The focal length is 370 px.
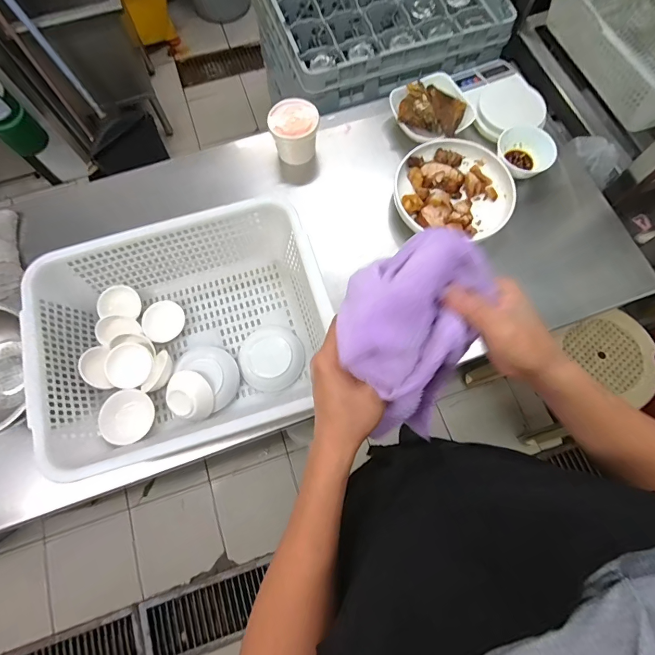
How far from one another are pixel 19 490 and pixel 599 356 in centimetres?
134.1

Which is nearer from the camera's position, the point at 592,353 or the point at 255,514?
the point at 592,353

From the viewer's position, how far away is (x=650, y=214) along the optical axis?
3.543ft

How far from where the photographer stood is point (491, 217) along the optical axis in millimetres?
694

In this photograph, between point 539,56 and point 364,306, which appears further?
point 539,56

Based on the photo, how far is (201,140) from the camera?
1.801 metres

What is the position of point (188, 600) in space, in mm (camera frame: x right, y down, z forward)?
(-475, 936, 1268)

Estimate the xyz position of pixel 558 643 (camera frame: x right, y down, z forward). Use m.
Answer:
(0.107, 0.147, 0.172)

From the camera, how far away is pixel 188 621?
125.5 centimetres

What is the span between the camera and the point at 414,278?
0.925 ft

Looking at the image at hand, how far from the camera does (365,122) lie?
2.570 ft

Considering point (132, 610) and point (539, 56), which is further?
point (132, 610)

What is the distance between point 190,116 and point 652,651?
7.346 feet

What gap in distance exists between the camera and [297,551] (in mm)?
334

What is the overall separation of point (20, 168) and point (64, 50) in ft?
2.428

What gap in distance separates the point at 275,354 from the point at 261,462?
95.0 cm

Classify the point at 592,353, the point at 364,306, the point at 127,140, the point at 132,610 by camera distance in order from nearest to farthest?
the point at 364,306, the point at 592,353, the point at 132,610, the point at 127,140

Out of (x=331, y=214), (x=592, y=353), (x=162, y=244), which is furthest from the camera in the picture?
(x=592, y=353)

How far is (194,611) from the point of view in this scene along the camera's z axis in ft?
4.125

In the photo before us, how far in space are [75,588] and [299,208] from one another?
1500 millimetres

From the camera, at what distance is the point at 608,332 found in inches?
40.51

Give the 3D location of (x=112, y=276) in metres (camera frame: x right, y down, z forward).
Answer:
(-0.368, -0.088, 0.633)

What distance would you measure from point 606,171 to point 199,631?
68.35 inches
